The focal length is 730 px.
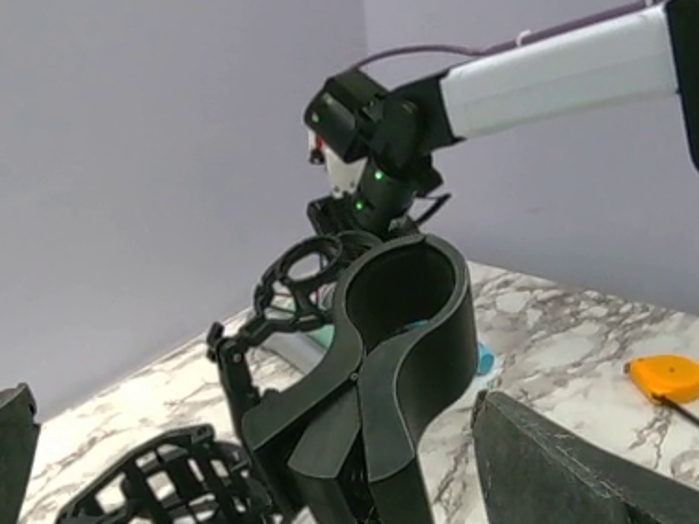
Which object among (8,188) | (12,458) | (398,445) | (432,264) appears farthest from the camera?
(8,188)

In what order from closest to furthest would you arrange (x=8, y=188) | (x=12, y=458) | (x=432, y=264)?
(x=12, y=458)
(x=432, y=264)
(x=8, y=188)

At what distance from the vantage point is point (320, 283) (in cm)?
51.0

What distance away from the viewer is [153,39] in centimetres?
78.9

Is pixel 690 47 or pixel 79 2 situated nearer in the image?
pixel 690 47

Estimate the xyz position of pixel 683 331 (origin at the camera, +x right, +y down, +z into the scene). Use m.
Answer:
(0.358, 0.077, 0.812)

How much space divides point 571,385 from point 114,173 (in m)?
0.527

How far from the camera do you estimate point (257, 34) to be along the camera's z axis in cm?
89.5

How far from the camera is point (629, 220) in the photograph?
0.891 metres

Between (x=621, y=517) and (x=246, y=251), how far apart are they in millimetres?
882

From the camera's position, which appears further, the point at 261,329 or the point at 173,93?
the point at 173,93

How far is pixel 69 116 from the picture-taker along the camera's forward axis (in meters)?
0.731

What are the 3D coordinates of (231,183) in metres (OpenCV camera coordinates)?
(-0.148, -0.098, 0.910)

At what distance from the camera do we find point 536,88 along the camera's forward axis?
1.796 ft

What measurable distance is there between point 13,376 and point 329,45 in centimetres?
58.3

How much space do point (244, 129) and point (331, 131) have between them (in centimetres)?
25.8

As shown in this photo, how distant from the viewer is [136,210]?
2.670ft

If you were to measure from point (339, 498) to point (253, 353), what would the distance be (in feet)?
2.184

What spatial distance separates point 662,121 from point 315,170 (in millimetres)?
431

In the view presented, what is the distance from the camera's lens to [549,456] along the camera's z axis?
0.359ft

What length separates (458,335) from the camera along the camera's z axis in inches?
9.10

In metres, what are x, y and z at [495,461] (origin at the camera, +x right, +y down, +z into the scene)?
(0.027, 0.038, 0.137)

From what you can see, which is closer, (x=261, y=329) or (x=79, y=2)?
(x=261, y=329)
